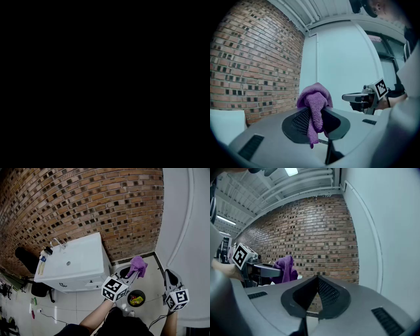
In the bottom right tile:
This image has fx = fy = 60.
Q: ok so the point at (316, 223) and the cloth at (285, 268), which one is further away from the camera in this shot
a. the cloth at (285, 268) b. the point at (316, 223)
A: b
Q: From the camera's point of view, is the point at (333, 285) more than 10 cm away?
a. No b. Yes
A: a
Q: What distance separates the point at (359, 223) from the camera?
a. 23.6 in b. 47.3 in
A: a
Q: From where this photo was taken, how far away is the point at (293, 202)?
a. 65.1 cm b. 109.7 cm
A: b
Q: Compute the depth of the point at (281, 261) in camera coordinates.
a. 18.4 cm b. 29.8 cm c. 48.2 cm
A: a
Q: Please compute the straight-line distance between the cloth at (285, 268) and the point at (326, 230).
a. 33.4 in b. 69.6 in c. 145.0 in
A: a
